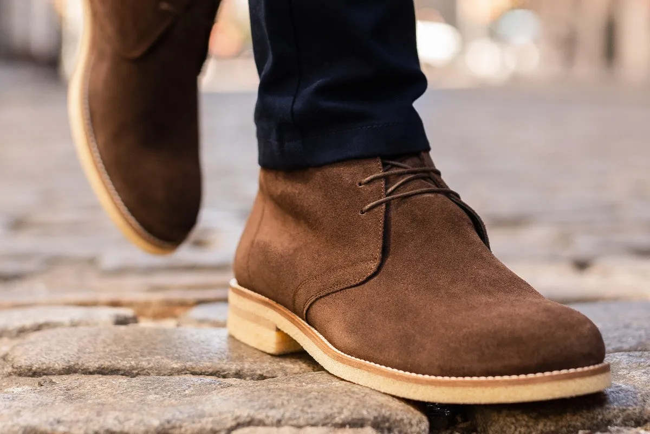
[request] Does the boot vamp at pixel (452, 306) fit in 5 centimetres of space side to side?
[reply] No
[request] Range to the stone paving block at pixel (147, 355)? Answer in centimetres.
[reply] 88.7
[request] What's the distance between the stone paving block at pixel (147, 355) and the boot vamp at pixel (452, 306)? Answer in centimetres.
[reply] 24.4
[request] Along its longest axis, how long is the stone paving block at pixel (147, 355)? Answer in centimetres.
[reply] 23.3
[request] Can you estimate how long the boot vamp at pixel (452, 306) is? Answer in centimetres.
[reply] 19.5
[request] Tell me the distance between the camera and the boot vamp at pixel (452, 306). Answer in centimetres.
[reply] 78.7
